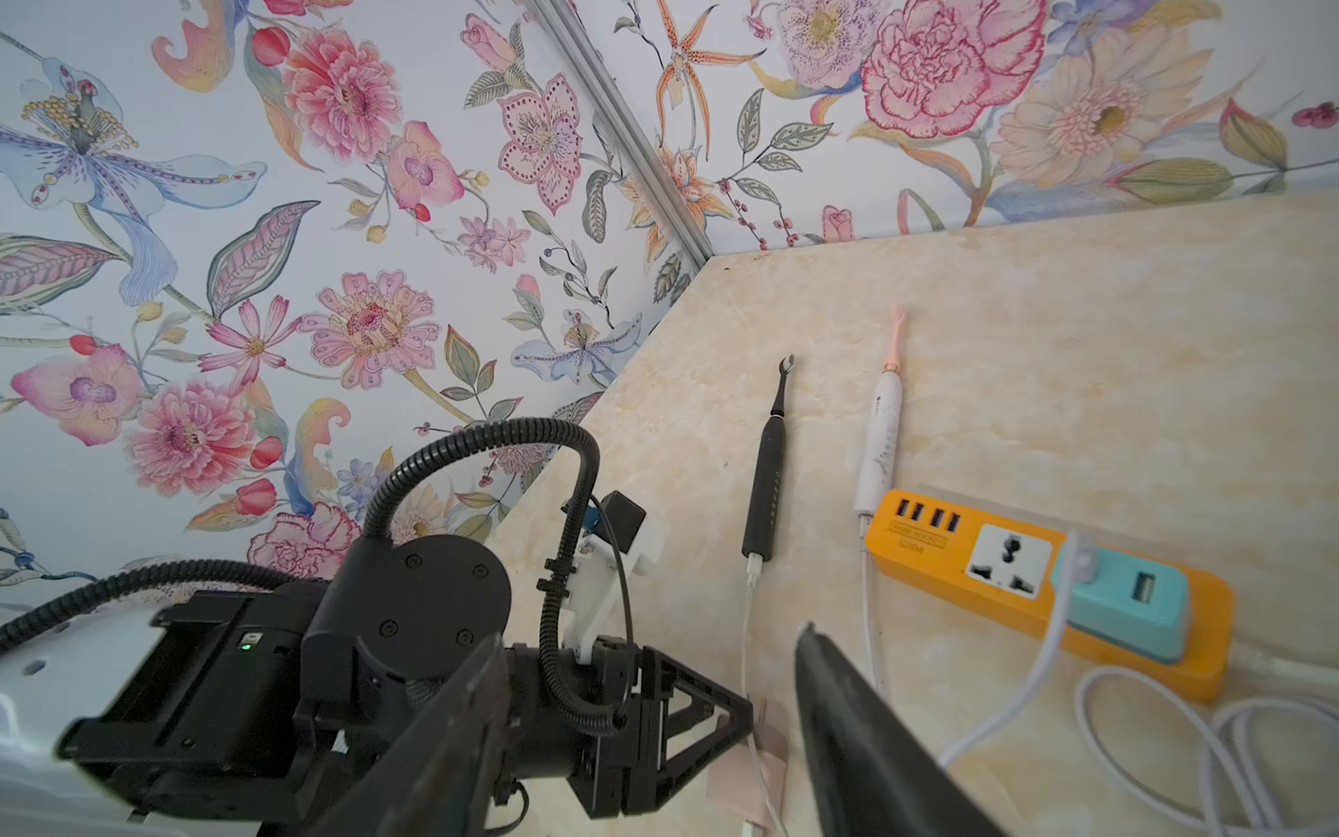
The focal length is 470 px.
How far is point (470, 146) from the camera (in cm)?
64.3
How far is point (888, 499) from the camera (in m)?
0.329
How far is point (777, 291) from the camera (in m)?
0.625
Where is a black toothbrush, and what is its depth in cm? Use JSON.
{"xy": [760, 527], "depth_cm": 39.4}
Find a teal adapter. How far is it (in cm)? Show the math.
Pixel: (1132, 605)
Opposite edges: (1122, 646), (1146, 558)
Span in pixels = √((1146 - 1122)² + (646 - 558)²) = 91 px
Physical span ≈ 4.2 cm
Depth = focal length · physical span / span in pixels = 470 · 4.2 / 91 = 21.7 cm
